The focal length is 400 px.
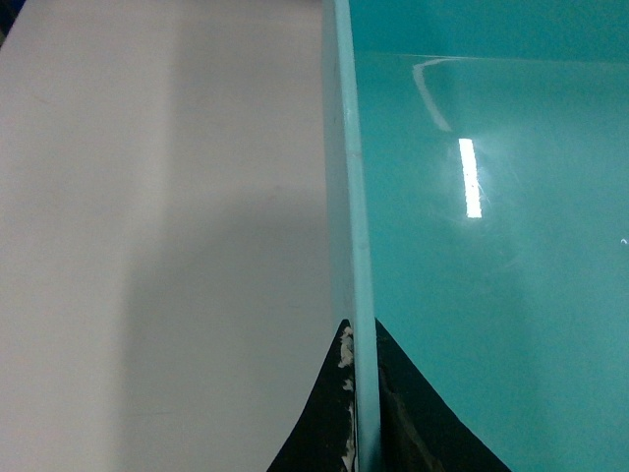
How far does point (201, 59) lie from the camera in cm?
35.5

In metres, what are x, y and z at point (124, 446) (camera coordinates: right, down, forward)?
(-0.112, 0.115, 0.224)

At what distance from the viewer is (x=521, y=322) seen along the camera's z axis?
0.184 meters

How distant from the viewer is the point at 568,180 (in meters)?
0.206

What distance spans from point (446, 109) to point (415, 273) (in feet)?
0.288

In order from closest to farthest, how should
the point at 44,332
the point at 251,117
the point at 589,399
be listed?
the point at 589,399 < the point at 44,332 < the point at 251,117

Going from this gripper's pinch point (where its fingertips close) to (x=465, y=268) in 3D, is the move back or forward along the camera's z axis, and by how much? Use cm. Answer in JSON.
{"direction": "forward", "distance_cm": 8.5}

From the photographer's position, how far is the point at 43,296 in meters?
0.253

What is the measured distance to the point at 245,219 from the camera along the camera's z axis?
0.960ft

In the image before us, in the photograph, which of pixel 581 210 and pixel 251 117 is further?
pixel 251 117

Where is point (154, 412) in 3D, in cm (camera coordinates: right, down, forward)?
(-9.9, 9.9, 23.2)

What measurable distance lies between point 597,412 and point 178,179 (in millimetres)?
291

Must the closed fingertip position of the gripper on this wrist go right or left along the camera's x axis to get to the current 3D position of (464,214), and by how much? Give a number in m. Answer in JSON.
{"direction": "right", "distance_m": 0.059}

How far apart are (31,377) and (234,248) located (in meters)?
0.141

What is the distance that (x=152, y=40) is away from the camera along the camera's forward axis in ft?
1.176

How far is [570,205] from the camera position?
0.203 m

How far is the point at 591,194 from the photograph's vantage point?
0.205 m

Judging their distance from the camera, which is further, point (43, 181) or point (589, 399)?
point (43, 181)

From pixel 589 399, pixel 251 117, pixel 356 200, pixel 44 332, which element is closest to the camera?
pixel 356 200

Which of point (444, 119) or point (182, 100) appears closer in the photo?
point (444, 119)

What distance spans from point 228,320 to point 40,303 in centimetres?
11.8

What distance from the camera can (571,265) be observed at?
19.5cm

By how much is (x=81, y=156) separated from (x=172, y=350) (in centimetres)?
16.8

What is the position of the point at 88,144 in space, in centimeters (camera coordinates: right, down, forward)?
(-18.1, -7.8, 30.5)

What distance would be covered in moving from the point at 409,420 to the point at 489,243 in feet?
0.470

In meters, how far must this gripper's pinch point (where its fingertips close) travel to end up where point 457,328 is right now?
0.097

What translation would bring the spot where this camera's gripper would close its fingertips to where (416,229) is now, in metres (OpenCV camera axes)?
(0.035, -0.030, 0.086)
